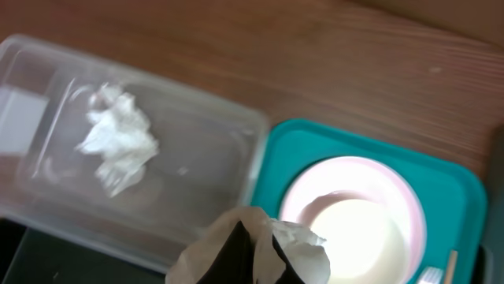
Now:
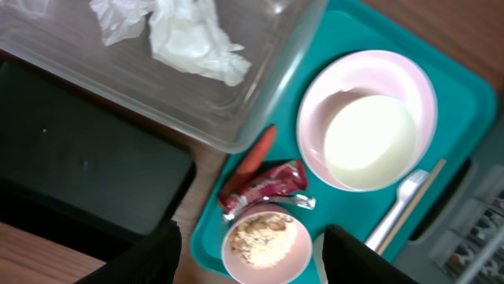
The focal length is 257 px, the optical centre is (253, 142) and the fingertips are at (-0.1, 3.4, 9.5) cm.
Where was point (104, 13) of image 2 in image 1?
[107, 175]
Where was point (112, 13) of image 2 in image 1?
[114, 173]
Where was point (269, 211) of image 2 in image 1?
out of view
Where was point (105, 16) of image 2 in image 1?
[108, 177]
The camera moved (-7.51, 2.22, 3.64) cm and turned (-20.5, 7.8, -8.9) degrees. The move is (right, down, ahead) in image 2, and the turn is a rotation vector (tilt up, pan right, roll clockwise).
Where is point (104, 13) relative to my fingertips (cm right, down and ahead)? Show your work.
Same point in image 1: (107, 175)
Lens distortion: small
Without the rotation = (107, 175) rotated by (20.5, -7.8, 8.9) degrees = (53, 51)
Parallax in x = 53 - 104 = -51 px
Pixels from centre = 53 - 253 = -200 px
Depth = (focal length × move right - pixels from centre × move ahead) / parallax = (257 × (-7.51) - (-200) × 3.64) / (-51) = (-1930.07 - (-728)) / (-51) = -1202.07 / (-51) = 23.6 cm
Right of the camera ≈ -13.9 cm
Down from the camera ≈ -12.1 cm
Offset = (right, down, depth) - fingertips = (-13.9, -12.1, 23.6) - (-0.1, 3.4, 9.5) = (-13.8, -15.5, 14.1) cm
Between the fingers? no
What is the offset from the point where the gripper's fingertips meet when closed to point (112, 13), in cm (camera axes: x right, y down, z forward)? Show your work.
Same point in image 1: (114, 173)
Lens distortion: small
Without the rotation = (114, 173) rotated by (20.5, -7.8, 8.9) degrees = (62, 50)
Parallax in x = 62 - 112 = -50 px
Pixels from centre = 62 - 253 = -191 px
Depth = (focal length × move right - pixels from centre × move ahead) / parallax = (257 × (-7.51) - (-191) × 3.64) / (-50) = (-1930.07 - (-695.24)) / (-50) = -1234.83 / (-50) = 24.7 cm
Right of the camera ≈ -13.7 cm
Down from the camera ≈ -12.6 cm
Offset = (right, down, depth) - fingertips = (-13.7, -12.6, 24.7) - (-0.1, 3.4, 9.5) = (-13.6, -16.0, 15.2) cm
Between the fingers? no
